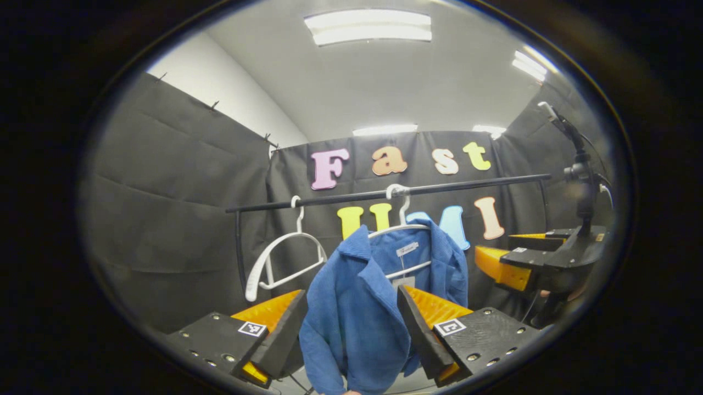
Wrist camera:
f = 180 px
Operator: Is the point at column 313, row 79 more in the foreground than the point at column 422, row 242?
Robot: no
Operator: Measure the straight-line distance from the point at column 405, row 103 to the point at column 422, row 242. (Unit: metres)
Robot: 2.585 m
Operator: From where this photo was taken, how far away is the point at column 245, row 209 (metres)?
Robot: 0.443 m
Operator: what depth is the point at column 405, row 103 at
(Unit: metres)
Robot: 2.170 m
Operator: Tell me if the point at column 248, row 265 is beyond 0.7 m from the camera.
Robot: yes
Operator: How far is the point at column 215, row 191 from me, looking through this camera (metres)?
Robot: 0.812 m
